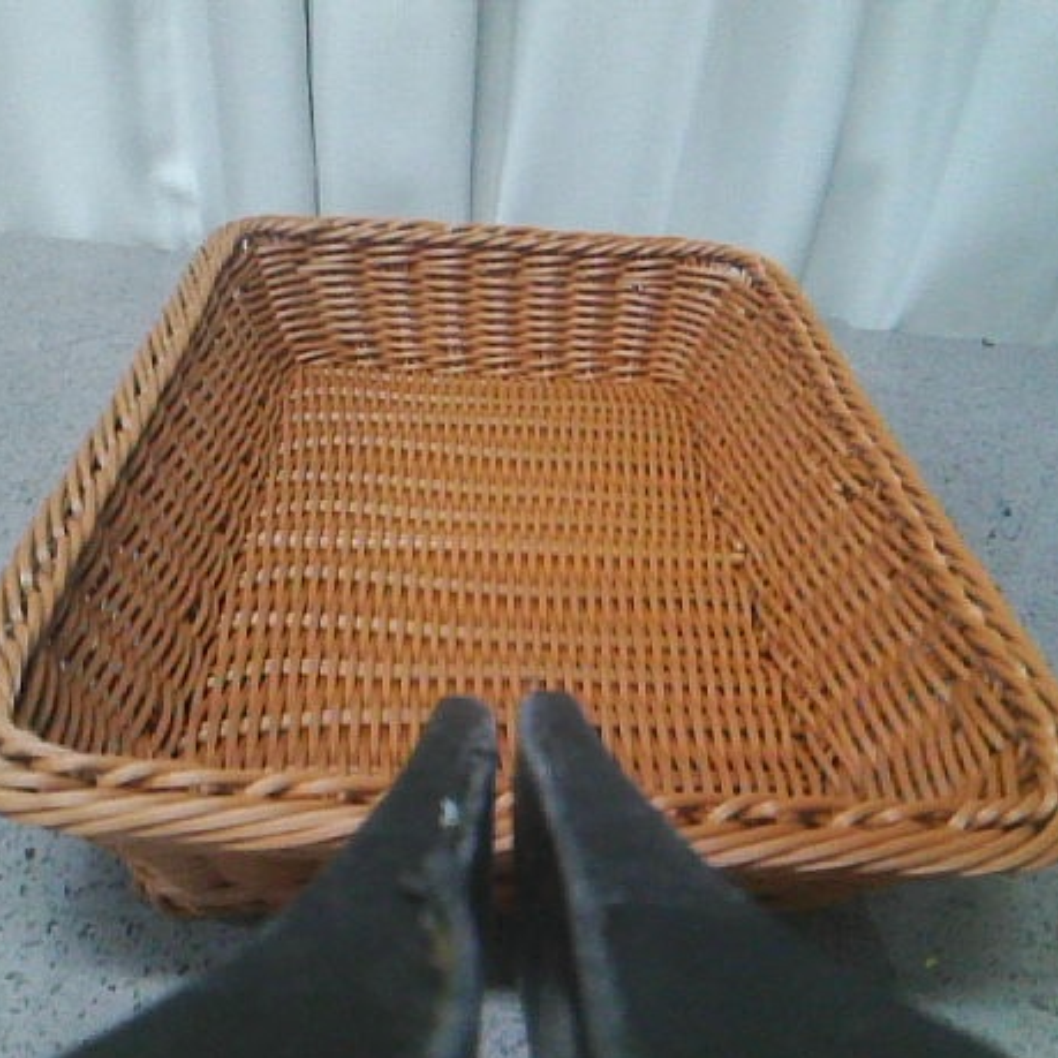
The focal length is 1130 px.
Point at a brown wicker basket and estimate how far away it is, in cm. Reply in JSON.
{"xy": [402, 466], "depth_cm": 42.2}
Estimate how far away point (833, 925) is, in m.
0.280
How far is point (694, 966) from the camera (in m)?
0.064
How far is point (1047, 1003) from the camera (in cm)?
27.2
